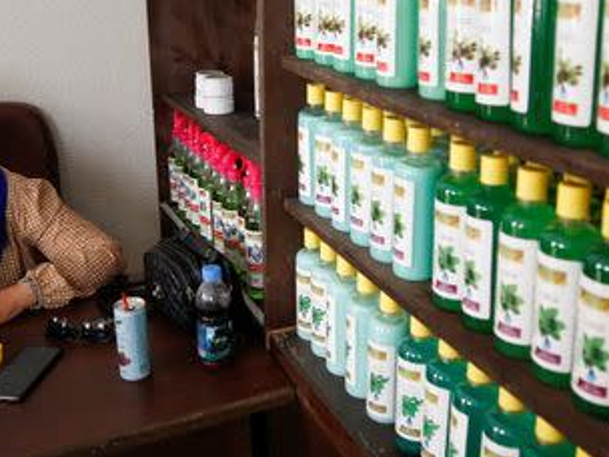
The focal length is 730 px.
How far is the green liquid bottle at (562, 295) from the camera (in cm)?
92.9
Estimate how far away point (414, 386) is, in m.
1.270
